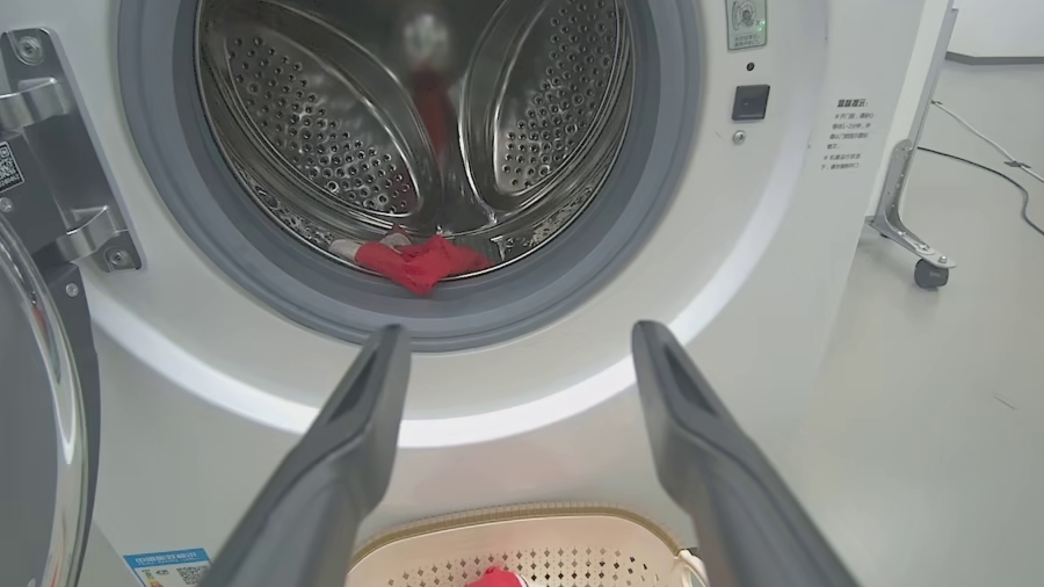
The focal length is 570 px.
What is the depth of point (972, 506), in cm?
68.6
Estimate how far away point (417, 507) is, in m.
0.441
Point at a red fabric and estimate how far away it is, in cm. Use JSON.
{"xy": [432, 260], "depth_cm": 37.5}
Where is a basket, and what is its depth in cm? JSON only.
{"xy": [591, 550], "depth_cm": 44.7}
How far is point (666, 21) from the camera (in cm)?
30.0
